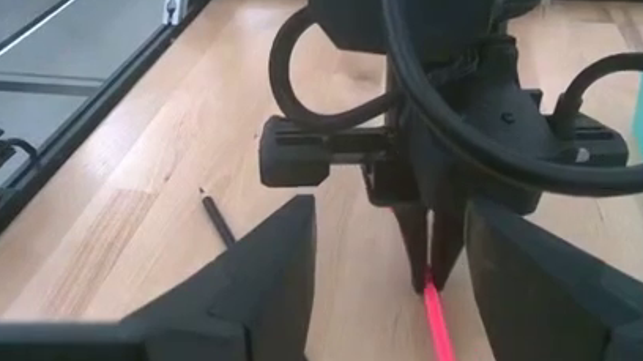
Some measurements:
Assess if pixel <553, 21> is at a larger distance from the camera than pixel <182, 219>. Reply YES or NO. YES
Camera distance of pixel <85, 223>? Approximately 37 cm.
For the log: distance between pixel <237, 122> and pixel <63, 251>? Roughly 17 cm in a straight line.
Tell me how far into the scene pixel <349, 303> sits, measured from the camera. About 30 cm.
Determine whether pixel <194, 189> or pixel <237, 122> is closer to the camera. Pixel <194, 189> is closer to the camera.
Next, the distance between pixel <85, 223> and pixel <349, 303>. Around 20 cm.
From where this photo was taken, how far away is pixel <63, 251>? Roughly 35 cm.
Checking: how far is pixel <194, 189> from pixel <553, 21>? Roughly 42 cm in a straight line.
